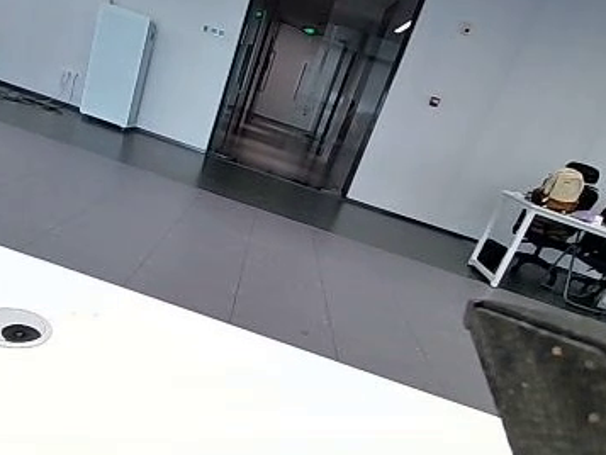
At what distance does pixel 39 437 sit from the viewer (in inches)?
11.45

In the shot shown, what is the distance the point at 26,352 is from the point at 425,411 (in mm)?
366

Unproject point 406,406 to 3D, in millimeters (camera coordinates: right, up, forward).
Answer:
(98, -171, 499)

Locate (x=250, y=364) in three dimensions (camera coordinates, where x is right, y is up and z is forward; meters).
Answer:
(-0.048, -0.126, 0.464)

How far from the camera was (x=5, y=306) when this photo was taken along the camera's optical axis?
40.2 cm

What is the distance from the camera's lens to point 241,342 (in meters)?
0.499

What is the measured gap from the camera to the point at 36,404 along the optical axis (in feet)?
1.031

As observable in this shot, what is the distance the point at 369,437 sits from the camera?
0.431 metres

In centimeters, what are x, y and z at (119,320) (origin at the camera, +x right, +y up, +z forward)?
(-16.9, -8.5, 45.1)

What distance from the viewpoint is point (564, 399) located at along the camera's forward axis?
0.248ft

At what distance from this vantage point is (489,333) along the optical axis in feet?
0.305

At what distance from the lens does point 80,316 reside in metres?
0.432

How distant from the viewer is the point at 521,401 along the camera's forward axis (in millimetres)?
84
